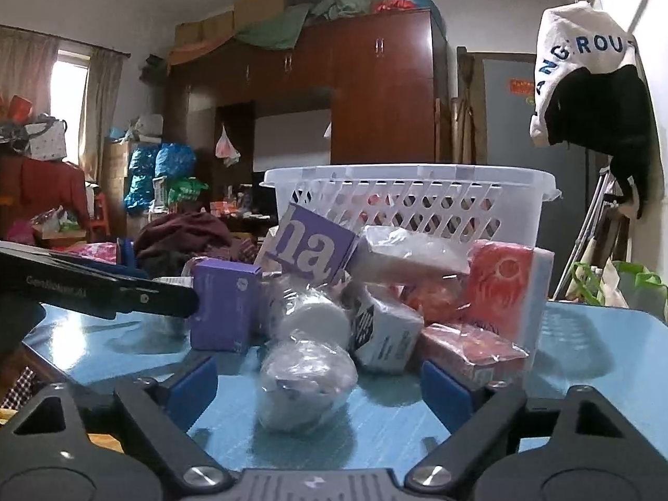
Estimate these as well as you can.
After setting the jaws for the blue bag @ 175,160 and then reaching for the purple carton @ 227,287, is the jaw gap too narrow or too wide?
too wide

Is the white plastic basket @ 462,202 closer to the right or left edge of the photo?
right

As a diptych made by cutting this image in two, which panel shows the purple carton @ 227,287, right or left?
left

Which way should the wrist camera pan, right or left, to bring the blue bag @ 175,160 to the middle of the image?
left

